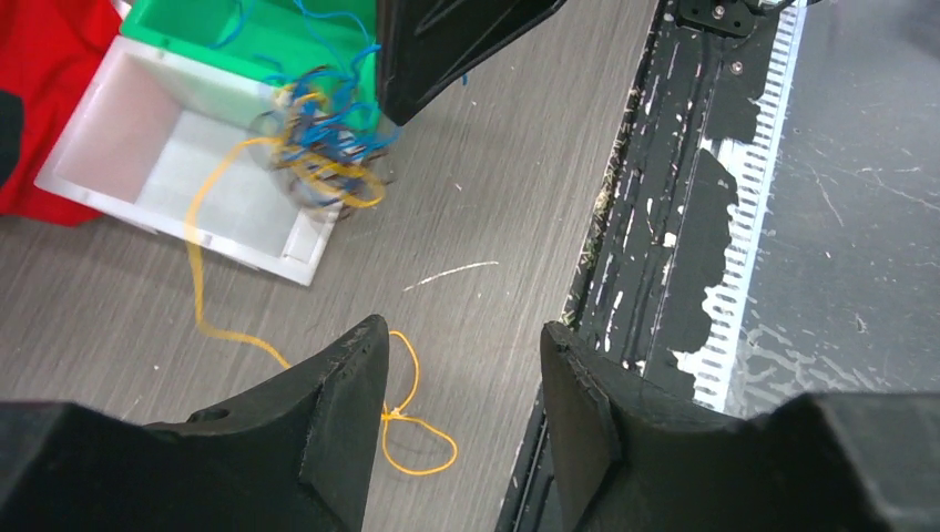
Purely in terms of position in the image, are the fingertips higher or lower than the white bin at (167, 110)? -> The fingertips are lower in the image.
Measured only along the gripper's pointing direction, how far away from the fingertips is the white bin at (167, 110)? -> 269 mm ahead.
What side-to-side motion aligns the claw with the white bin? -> 246 mm left, roughly.
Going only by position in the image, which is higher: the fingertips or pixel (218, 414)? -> The fingertips are higher in the image.
